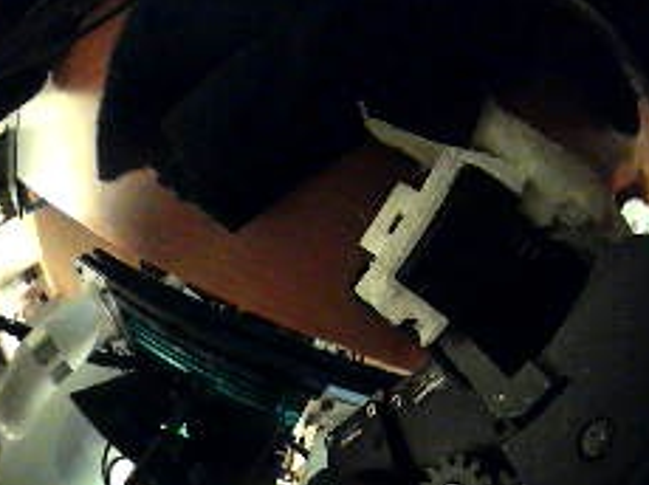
What's the range from the camera to the surface at x=232, y=255? (Unit: inches) Tell me briefly.
Answer: In this image, the depth of the surface at x=232, y=255 is roughly 3.4 inches.
What's the range from the camera to the surface at x=323, y=297? (Unit: inches) Tell me briefly.
Answer: In this image, the depth of the surface at x=323, y=297 is roughly 3.3 inches.
What's the range from the camera to the surface at x=297, y=370? (Unit: inches) Tell me briefly.
Answer: In this image, the depth of the surface at x=297, y=370 is roughly 7.4 inches.
What's the range from the camera to the surface at x=269, y=272? (Unit: inches) Tell me briefly.
Answer: In this image, the depth of the surface at x=269, y=272 is roughly 3.4 inches.
What's the range from the camera to the surface at x=241, y=382? (Unit: inches) Tell me briefly.
Answer: In this image, the depth of the surface at x=241, y=382 is roughly 8.6 inches.
What's the range from the camera to the surface at x=337, y=184? (Unit: inches) Tell me briefly.
Answer: In this image, the depth of the surface at x=337, y=184 is roughly 2.7 inches.
